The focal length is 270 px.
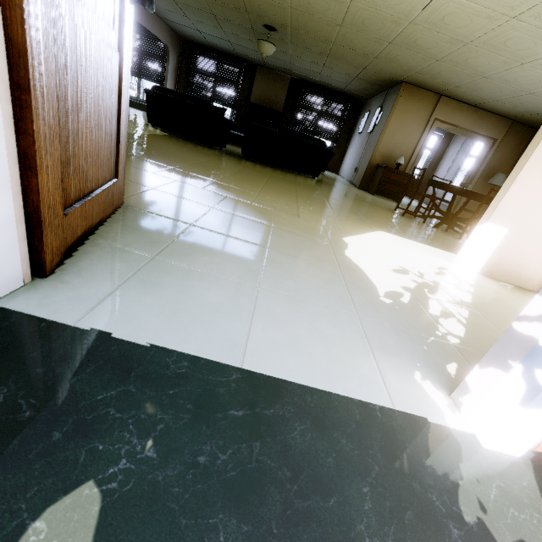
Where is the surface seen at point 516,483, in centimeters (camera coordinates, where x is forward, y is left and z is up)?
(74, -67, -58)

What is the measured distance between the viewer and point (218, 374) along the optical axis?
0.78 metres

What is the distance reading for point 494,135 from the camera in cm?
733

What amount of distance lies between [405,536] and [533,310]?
69cm

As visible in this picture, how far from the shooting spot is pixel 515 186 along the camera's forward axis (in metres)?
2.46

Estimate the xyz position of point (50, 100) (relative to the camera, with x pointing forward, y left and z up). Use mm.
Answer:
(768, 625, 483)

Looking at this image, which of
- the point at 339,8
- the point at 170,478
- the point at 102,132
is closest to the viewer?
the point at 170,478

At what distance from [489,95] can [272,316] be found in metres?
8.15

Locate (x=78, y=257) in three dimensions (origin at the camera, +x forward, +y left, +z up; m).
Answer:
(1.07, 0.76, 0.05)

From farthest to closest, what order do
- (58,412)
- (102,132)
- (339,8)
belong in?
(339,8), (102,132), (58,412)

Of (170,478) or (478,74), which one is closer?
(170,478)

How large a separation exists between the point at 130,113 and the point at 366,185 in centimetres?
742

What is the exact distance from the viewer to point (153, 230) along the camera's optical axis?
4.88 ft

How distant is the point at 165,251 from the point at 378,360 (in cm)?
107

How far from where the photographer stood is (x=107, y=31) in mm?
1123

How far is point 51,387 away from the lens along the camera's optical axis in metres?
0.61

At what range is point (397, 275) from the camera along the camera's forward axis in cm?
202

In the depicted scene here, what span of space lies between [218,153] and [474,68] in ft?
16.9

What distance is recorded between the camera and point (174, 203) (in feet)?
6.55

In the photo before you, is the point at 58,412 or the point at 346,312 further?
the point at 346,312

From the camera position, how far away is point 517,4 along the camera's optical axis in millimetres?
3240

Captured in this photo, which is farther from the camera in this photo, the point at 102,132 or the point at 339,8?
the point at 339,8

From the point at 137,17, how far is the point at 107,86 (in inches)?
365
